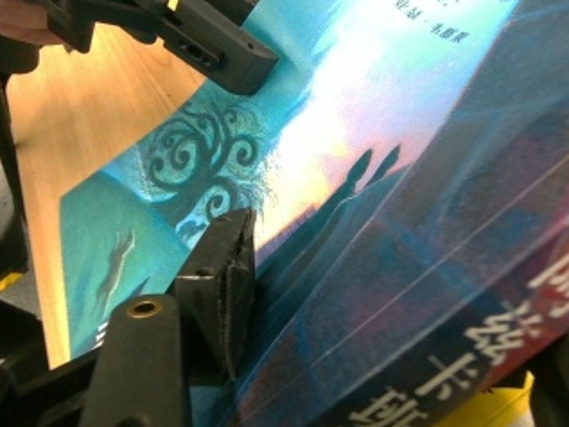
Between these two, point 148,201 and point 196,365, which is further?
point 148,201

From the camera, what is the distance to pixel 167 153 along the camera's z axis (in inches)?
8.46

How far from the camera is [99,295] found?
0.644 feet

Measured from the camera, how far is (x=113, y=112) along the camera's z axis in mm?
265

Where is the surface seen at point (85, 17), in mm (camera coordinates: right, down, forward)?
(-68, -67, 136)

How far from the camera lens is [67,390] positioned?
69 millimetres

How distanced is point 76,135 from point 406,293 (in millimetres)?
269

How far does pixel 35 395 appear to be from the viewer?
0.07m

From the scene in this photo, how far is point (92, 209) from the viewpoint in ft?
0.74

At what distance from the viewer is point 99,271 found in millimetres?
203

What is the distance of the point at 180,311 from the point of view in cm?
7.6

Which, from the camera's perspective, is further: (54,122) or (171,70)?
(54,122)

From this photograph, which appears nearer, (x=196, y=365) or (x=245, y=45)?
(x=196, y=365)

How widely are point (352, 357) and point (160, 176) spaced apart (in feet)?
0.56

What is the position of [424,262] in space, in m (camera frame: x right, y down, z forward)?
(0.024, 0.008, 0.065)

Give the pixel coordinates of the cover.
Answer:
(433,178)

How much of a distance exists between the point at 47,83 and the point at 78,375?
1.034 feet

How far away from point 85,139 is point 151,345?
239mm
